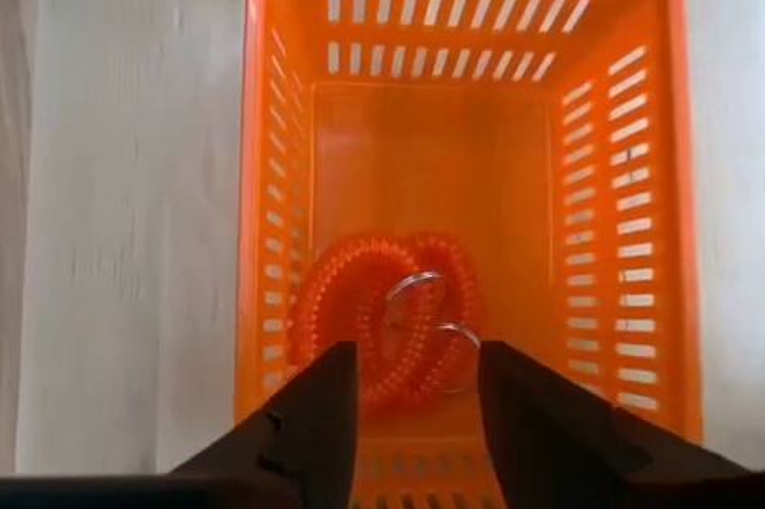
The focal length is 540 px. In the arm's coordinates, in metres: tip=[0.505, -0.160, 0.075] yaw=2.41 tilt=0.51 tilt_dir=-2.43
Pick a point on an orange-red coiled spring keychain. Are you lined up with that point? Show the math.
Orange-red coiled spring keychain: pixel (378, 274)
Where the gripper would land: (392, 357)
Gap right in the image ≈ -0.005 m
Gap up in the image ≈ 0.025 m
Image right, in the arm's axes = (cos(yaw), sin(yaw)) = (cos(2.41), sin(2.41)) = (-0.744, 0.668)
Image up, in the arm's axes = (-sin(yaw), cos(yaw)) = (-0.668, -0.744)
Move = gap right × image right + gap up × image up = -0.005 × (-0.744, 0.668) + 0.025 × (-0.668, -0.744) = (-0.013, -0.022) m
Goal = tip + move = (0.505, -0.160) + (-0.013, -0.022) = (0.492, -0.182) m
Distance to move = √((-0.013)² + (-0.022)²) = 0.026 m
Lined up (within 0.02 m)? 0.026 ≥ 0.02, so no
